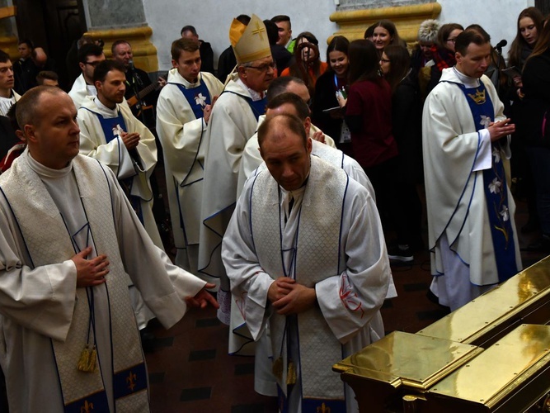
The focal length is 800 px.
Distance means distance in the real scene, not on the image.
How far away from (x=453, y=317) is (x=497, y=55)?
4783 mm

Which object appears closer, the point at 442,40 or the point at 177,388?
the point at 177,388

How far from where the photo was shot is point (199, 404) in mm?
4422

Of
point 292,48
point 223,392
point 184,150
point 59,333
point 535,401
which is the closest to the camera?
point 535,401

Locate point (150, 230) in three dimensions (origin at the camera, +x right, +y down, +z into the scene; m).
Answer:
(-0.86, 0.16, 5.51)

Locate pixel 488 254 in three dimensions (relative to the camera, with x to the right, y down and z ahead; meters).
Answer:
(1.35, 0.31, 5.09)

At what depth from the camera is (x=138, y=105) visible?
23.3 feet

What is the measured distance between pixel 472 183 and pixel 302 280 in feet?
7.18

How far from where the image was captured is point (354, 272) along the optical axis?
3.24 m

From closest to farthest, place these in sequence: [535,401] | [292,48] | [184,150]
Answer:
[535,401], [184,150], [292,48]

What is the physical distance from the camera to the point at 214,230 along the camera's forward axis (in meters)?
5.20

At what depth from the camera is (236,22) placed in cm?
531

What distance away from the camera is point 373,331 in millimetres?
3526

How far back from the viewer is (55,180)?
129 inches

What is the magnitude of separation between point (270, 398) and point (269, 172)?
1583mm

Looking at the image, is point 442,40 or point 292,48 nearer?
point 442,40

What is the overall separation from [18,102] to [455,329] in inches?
77.1

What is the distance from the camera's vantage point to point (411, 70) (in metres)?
6.67

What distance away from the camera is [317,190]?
325cm

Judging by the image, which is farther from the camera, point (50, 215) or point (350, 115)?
point (350, 115)

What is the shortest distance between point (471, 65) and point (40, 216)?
9.77 feet

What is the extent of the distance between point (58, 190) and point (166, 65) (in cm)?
849

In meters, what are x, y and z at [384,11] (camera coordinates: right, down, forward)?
(1.27, -2.26, 9.30)
